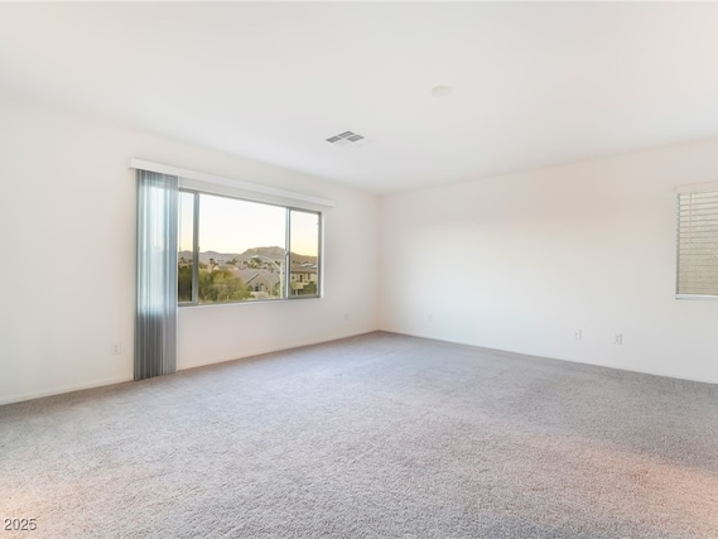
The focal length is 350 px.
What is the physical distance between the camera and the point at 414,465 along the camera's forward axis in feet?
6.79

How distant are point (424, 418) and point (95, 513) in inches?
80.4

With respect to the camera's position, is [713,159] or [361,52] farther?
[713,159]

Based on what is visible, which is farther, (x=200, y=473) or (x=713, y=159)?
(x=713, y=159)

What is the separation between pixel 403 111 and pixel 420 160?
4.66 ft

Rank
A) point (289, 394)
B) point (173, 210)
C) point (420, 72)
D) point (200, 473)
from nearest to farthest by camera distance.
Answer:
point (200, 473), point (420, 72), point (289, 394), point (173, 210)

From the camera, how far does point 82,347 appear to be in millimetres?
3344

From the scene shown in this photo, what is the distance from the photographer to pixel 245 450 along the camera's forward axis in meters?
2.26

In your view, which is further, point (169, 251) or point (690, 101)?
point (169, 251)

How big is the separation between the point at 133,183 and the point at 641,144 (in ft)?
17.7

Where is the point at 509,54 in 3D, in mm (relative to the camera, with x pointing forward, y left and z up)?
(2220, -969, 1382)

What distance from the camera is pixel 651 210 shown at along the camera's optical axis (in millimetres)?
3855

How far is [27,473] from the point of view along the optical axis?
2.00 meters

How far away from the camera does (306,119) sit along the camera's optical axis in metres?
3.23

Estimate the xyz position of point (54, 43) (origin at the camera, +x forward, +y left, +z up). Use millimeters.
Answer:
(2254, 1916, 1425)

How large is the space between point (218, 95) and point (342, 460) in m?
2.86

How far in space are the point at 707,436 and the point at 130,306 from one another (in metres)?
4.99

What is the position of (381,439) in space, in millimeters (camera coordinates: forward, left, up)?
(2379, -158, -1164)

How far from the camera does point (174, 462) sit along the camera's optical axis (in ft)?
6.92

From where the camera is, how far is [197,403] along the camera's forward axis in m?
3.01

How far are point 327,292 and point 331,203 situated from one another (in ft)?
4.60

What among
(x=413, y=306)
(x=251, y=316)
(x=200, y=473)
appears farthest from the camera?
(x=413, y=306)

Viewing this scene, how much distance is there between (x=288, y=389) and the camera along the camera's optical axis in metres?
3.35
